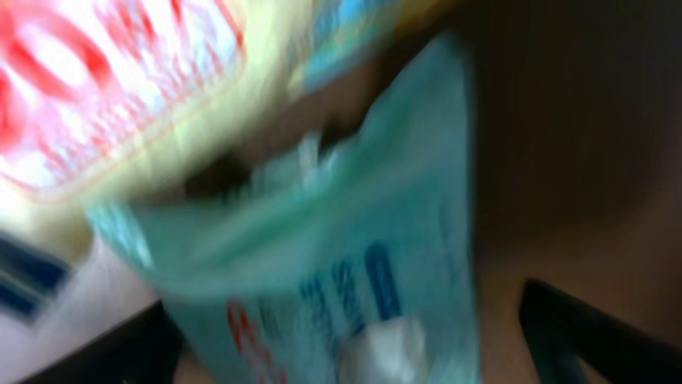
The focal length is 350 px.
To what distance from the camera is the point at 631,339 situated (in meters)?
0.063

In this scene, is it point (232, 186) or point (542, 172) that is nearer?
point (232, 186)

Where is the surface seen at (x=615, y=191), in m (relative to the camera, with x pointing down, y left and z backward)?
(0.000, -0.097, -0.120)

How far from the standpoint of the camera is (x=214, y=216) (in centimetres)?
8.4

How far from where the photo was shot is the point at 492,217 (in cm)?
11.0

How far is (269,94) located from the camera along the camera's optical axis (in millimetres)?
81

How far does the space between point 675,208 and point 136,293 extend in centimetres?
18.7

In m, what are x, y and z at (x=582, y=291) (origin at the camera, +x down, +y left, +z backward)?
(0.040, -0.096, -0.135)

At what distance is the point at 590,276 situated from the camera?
133 millimetres

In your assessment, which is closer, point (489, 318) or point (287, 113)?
point (287, 113)

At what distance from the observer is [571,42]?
0.096 m

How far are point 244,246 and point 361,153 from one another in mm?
37

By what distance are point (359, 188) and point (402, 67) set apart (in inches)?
1.26

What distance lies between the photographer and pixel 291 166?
0.087m

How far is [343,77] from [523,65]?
5.1cm

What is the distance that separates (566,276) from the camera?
130 mm
